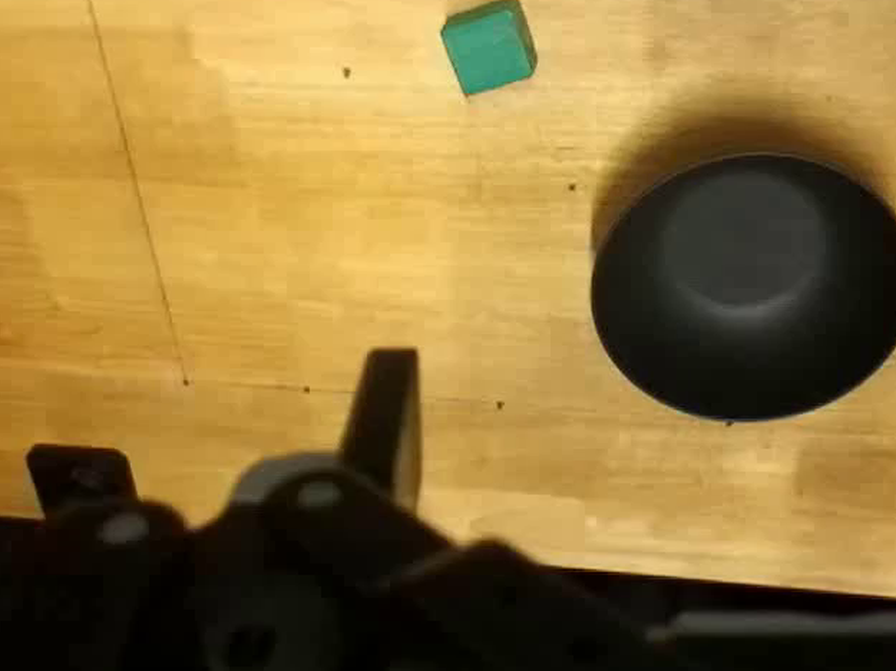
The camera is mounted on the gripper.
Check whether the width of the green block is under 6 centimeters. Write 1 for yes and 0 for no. 1
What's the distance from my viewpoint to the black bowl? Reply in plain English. Estimated at 51.8 centimeters.
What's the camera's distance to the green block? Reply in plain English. Maybe 44.8 centimeters.
